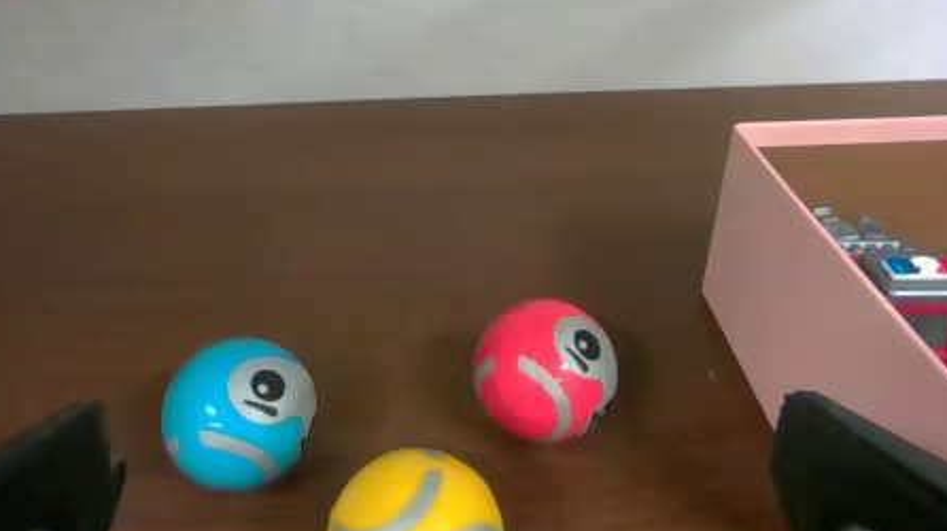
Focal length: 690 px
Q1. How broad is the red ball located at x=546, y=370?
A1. 6 centimeters.

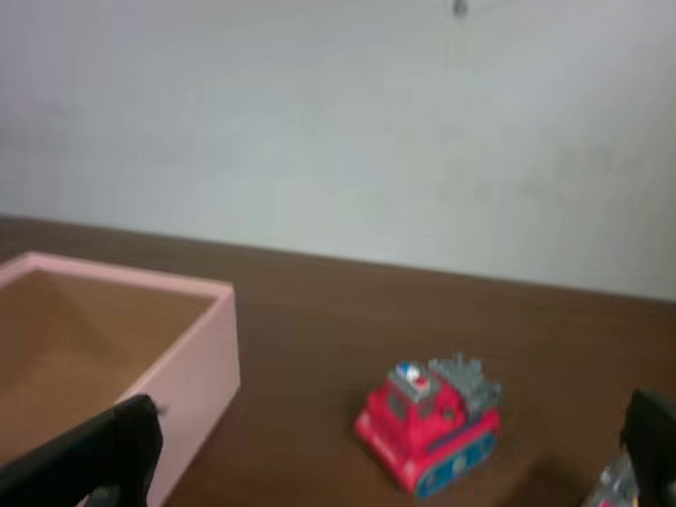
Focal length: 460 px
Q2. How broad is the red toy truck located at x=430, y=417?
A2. 10 centimeters.

